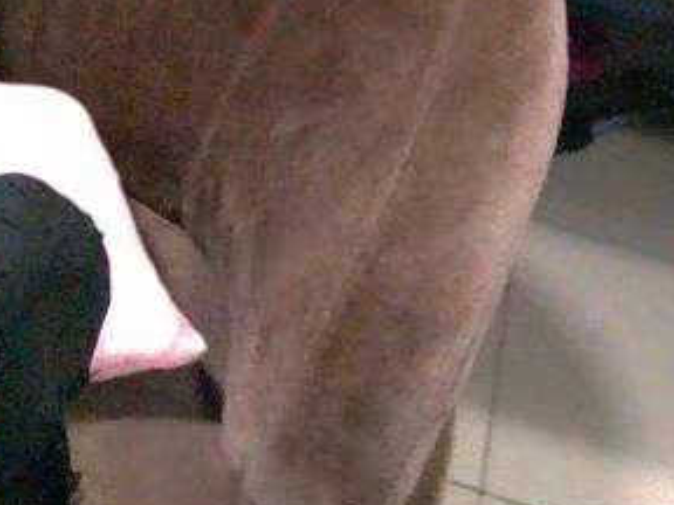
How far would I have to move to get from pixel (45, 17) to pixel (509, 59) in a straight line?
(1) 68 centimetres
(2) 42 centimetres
2

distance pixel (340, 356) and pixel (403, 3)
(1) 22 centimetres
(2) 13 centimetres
1

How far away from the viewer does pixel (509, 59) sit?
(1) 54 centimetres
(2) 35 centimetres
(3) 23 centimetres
1

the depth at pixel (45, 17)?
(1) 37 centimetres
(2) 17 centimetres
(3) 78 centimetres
3

